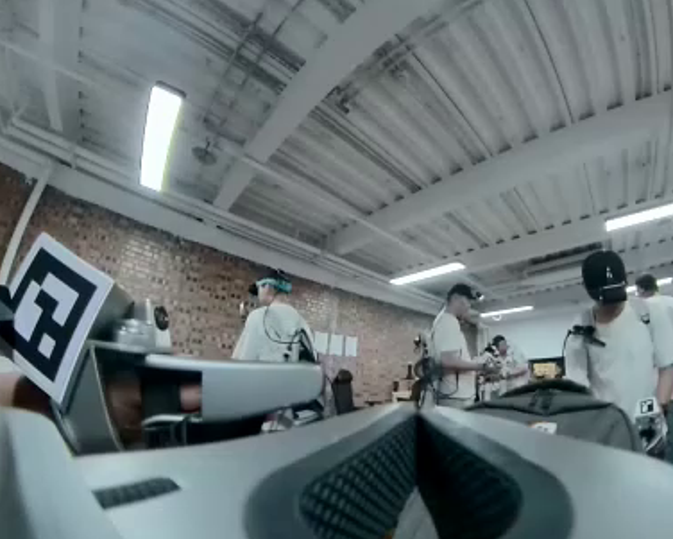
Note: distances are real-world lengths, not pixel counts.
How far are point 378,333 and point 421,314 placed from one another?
52.52 inches

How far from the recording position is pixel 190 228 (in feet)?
10.930

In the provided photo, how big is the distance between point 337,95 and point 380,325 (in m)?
3.888

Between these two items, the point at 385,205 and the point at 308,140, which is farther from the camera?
the point at 385,205

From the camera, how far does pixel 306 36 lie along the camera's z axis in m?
1.484

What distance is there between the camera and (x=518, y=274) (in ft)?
12.917

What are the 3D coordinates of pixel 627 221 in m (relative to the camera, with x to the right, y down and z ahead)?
(2.617, -0.471, 1.535)

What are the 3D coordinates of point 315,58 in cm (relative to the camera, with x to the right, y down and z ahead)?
(-19.5, -126.4, 143.7)

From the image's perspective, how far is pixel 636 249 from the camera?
271.7 centimetres

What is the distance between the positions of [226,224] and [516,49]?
11.304ft

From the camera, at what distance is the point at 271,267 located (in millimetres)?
3893

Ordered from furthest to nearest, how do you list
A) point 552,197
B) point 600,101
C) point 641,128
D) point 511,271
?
point 511,271, point 552,197, point 600,101, point 641,128

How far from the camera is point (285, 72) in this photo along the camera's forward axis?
1763 millimetres

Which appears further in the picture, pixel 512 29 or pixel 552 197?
pixel 552 197

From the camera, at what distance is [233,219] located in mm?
3188

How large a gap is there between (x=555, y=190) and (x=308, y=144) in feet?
8.646

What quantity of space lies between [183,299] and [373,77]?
3.034 m

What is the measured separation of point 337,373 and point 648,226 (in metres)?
5.307

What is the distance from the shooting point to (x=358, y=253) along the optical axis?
4302 millimetres

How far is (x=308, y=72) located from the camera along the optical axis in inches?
58.25

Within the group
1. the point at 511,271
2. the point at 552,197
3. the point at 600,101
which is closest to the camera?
the point at 600,101

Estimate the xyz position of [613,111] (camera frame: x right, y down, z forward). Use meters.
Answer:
(1.996, -1.262, 1.169)

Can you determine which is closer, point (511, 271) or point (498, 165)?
point (498, 165)
